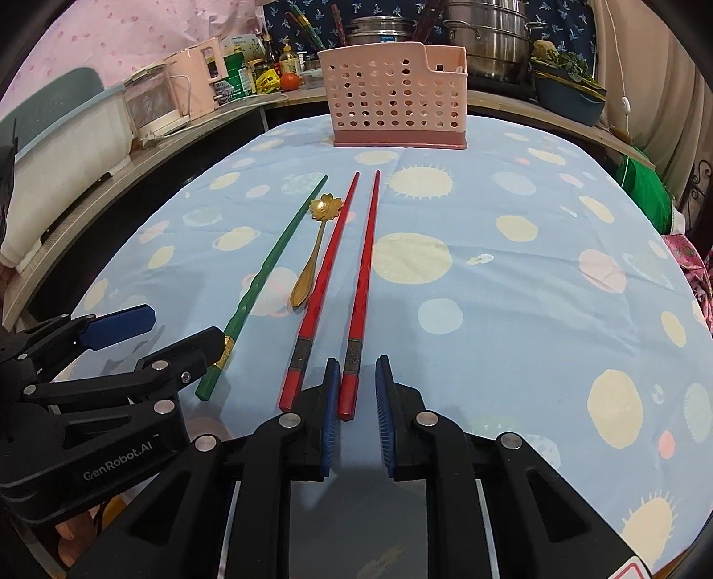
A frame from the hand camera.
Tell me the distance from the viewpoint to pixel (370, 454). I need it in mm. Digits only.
103

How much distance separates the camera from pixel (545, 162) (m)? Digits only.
0.28

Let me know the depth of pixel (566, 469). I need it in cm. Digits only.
8

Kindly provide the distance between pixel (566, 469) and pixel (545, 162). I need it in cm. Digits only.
36

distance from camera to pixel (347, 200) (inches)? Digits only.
9

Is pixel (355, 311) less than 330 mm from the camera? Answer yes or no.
yes

